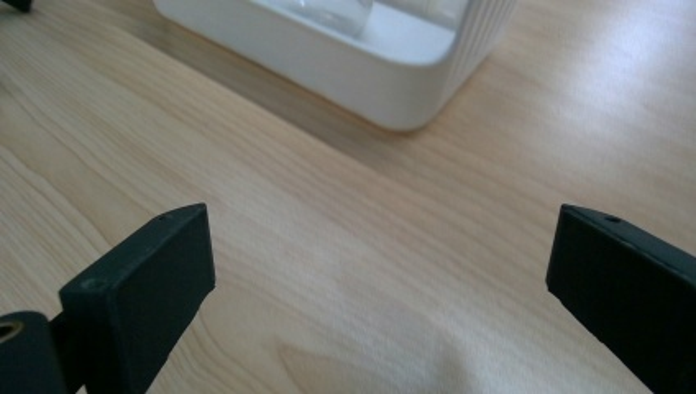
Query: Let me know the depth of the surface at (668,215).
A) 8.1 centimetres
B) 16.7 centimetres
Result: B) 16.7 centimetres
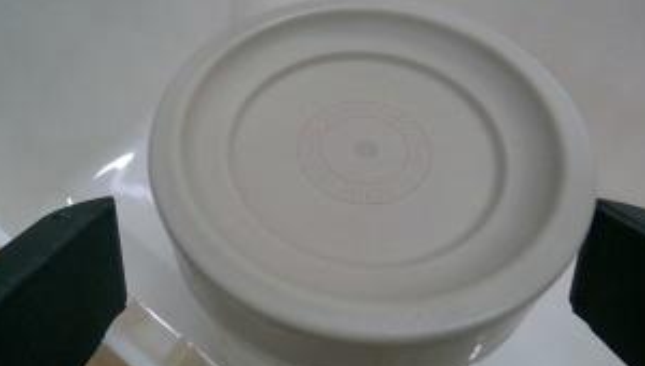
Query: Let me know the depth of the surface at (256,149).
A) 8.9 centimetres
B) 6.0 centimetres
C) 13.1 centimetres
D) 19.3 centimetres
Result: A) 8.9 centimetres
